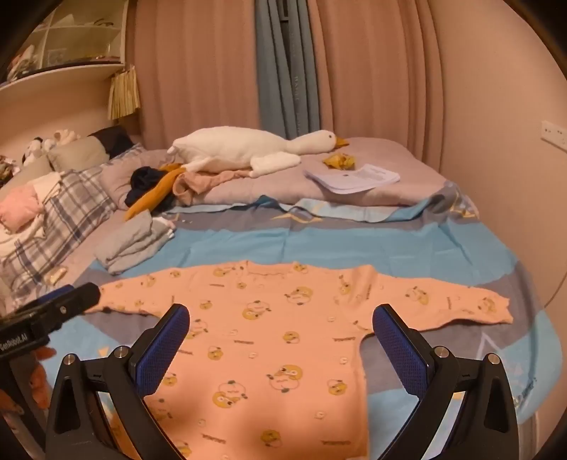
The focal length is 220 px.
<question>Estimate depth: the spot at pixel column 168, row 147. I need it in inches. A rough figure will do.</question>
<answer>56 inches.</answer>
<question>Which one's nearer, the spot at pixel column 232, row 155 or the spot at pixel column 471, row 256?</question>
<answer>The spot at pixel column 471, row 256.</answer>
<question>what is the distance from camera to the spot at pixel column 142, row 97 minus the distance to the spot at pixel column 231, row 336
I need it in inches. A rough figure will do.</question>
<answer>34 inches.</answer>
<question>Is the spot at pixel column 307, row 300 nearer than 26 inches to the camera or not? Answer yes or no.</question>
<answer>Yes.</answer>
